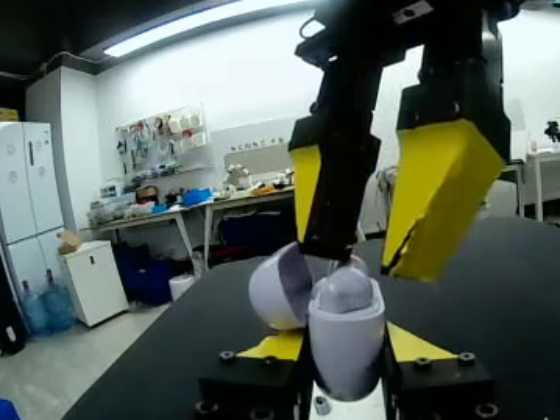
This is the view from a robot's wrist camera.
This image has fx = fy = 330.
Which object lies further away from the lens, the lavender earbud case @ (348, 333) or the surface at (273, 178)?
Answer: The surface at (273, 178)
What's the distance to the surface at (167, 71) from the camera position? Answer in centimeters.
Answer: 326.2 cm
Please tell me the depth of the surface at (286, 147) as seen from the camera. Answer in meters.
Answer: 3.086 m
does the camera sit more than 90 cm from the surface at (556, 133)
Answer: Yes
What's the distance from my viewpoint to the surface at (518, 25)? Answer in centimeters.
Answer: 240.3 cm
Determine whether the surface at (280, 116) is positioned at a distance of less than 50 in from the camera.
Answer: No
